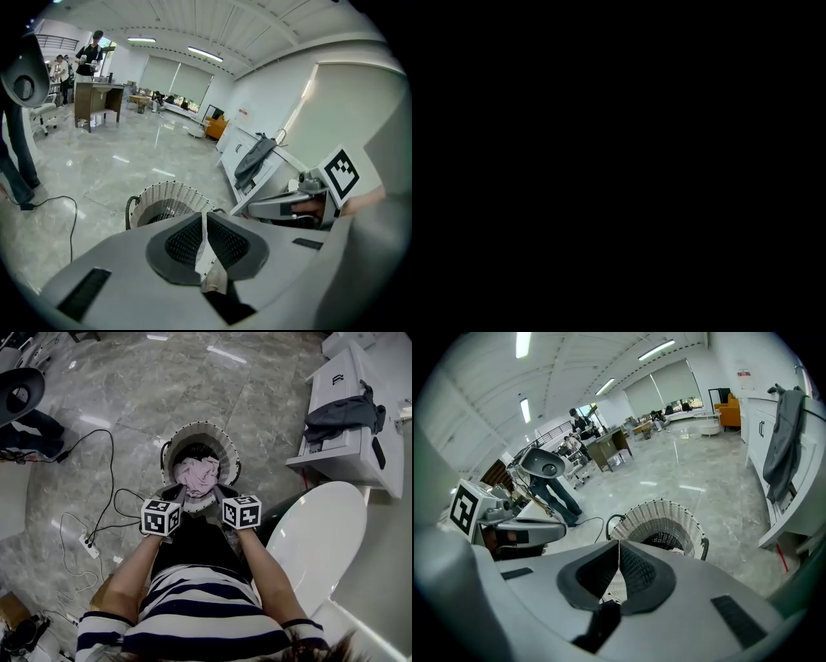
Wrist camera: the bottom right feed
What's the distance from my viewpoint to point [630, 495]? Reply in plain English. Point [630, 495] is at a depth of 1227 mm.
What's the distance from my viewpoint to the basket located at [662, 519]? Reply in plain English. The basket located at [662, 519] is at a depth of 519 mm.
What's the distance from my viewpoint to point [587, 473]? Reply in plain English. Point [587, 473] is at a depth of 2946 mm.
What's the distance from my viewpoint to point [637, 526]? Reply in plain English. Point [637, 526] is at a depth of 533 mm.
What's the distance from my viewpoint to point [560, 526]? Reply in plain English. Point [560, 526] is at a depth of 130 mm.
What's the distance from my viewpoint to point [633, 453]? Reply in plain English. Point [633, 453] is at a depth of 2411 mm.
Please report the distance between the lens and point [599, 439]. Reply in plain English. Point [599, 439] lies at roughly 1713 mm from the camera.
